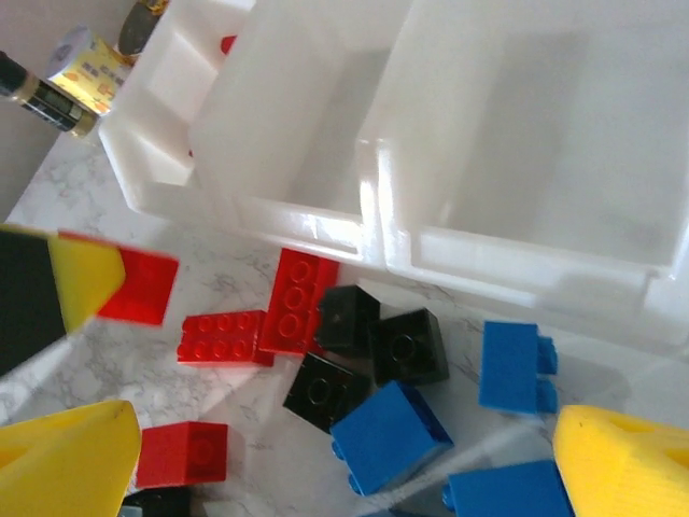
1. Trading the positions of the blue lego located at (391, 436) and the marble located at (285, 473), which of them, the marble or the blue lego located at (391, 436), moves to the left?
the blue lego
2. If a sheet slid horizontally across the camera's lens and covered the blue brick located at (528, 489) before the marble, which side did it come in from, right or left?
right
3. Suppose a bug flipped the camera feed horizontally. Would the blue brick located at (528, 489) then show up to the right or left of the blue lego located at (391, 436)?
left
4. First claim: the marble is nearer the camera than the blue brick located at (528, 489). Second claim: the blue brick located at (528, 489) is nearer the camera than the marble. Which is true, the second claim or the first claim?
the second claim
5. With equal real widths, which would appear narrower in the image: the blue brick located at (528, 489) or the marble?
the marble
